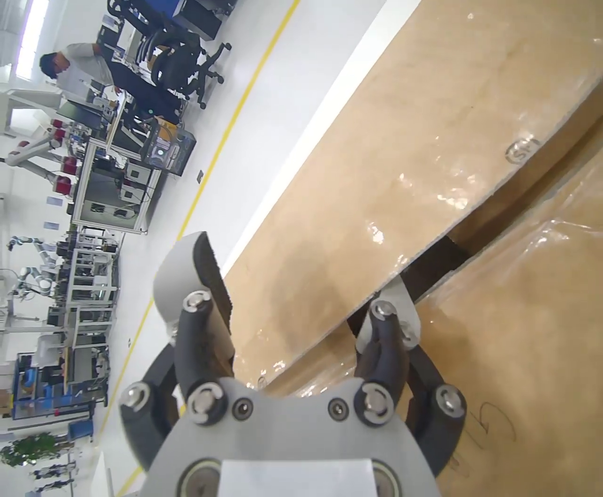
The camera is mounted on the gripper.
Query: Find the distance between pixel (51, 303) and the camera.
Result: 4.087 meters.
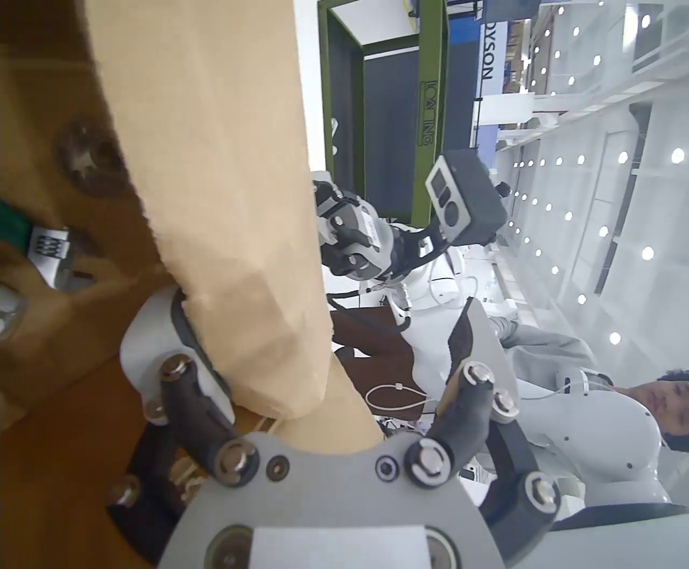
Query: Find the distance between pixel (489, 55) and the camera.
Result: 3.988 meters.
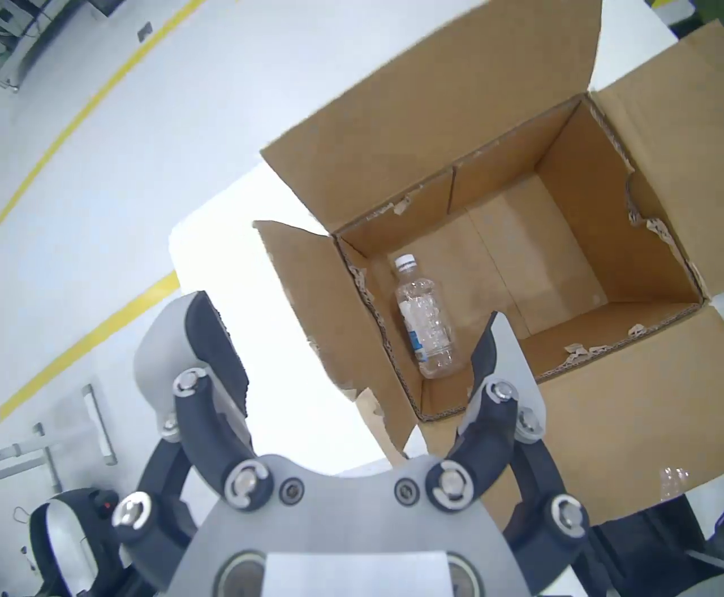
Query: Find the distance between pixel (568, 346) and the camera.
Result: 0.285 meters.
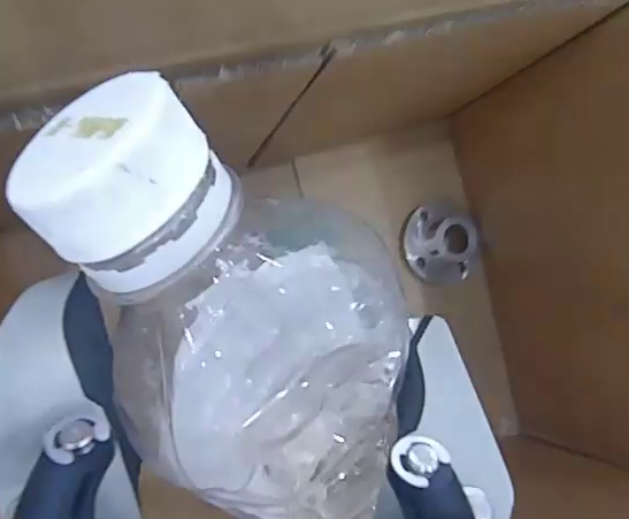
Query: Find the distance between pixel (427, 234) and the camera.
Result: 0.387 meters.
